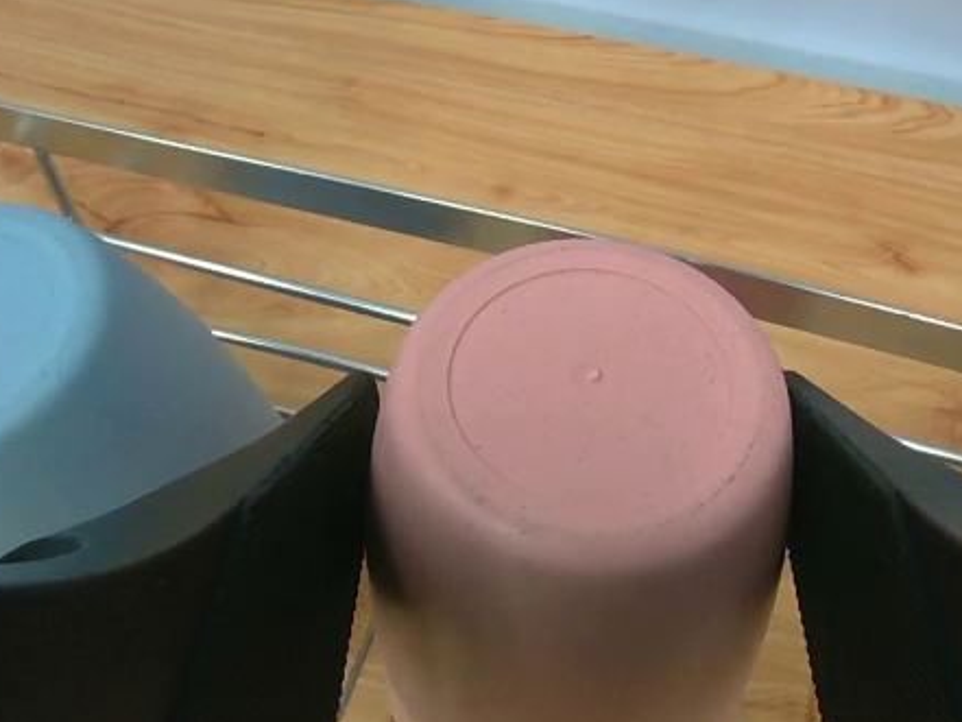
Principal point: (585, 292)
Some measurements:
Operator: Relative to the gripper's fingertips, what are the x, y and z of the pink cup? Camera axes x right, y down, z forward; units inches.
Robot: [0.0, -0.1, -1.7]
